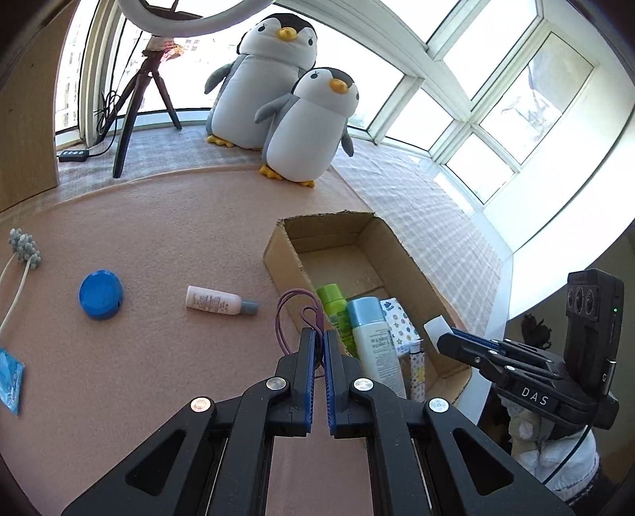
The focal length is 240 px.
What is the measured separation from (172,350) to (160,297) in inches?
2.19

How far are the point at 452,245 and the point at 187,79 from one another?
766 mm

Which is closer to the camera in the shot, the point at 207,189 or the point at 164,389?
the point at 164,389

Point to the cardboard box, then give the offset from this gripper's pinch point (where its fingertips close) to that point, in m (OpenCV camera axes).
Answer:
(277, 258), offset (-0.044, -0.048, 0.124)

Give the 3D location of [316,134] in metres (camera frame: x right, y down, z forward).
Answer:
(-0.004, -0.210, 0.335)

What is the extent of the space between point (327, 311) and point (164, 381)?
0.18 m

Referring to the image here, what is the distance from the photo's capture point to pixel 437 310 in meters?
0.30

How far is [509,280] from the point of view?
2.499 feet

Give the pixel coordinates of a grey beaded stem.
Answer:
(25, 246)

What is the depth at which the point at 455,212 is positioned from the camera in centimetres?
82.6

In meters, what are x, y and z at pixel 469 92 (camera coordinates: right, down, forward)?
(0.808, -0.959, 0.860)

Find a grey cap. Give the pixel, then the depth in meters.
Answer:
[249, 307], 0.232 meters

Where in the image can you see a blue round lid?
(100, 294)

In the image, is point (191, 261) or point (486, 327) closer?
point (191, 261)

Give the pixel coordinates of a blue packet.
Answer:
(10, 379)

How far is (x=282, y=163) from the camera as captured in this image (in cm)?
37.0

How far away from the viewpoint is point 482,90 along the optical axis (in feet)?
2.87

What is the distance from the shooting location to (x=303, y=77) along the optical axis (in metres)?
0.29

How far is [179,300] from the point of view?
214 millimetres

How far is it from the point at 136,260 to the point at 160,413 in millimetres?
158

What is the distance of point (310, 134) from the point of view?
0.33 metres

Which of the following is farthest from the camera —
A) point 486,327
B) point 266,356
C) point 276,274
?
point 486,327
